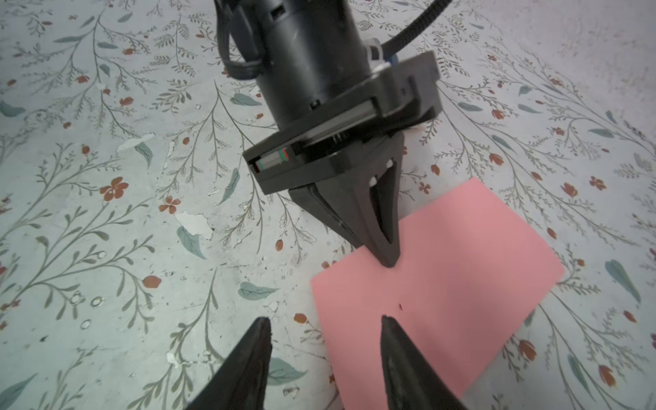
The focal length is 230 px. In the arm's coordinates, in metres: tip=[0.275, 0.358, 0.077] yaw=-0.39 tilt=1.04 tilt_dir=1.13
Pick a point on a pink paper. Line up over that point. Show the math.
Pink paper: pixel (477, 268)
Going straight down, the gripper lands at: (315, 339)
Offset right in the image ≈ 0.125 m
Offset up in the image ≈ 0.045 m
Image right, in the arm's axes = (cos(yaw), sin(yaw)) = (cos(-0.39), sin(-0.39)) = (0.925, -0.380)
Image up, in the arm's axes = (-sin(yaw), cos(yaw)) = (0.380, 0.925)
Move = offset right × image right + offset up × image up = 0.125 × (0.925, -0.380) + 0.045 × (0.380, 0.925) = (0.133, -0.006) m
Goal = tip + move = (0.275, 0.358) + (0.133, -0.006) = (0.408, 0.352) m
Distance to move = √(0.133² + (-0.006)²) = 0.133 m
Lined up already (within 0.02 m)? 0.133 ≥ 0.02, so no
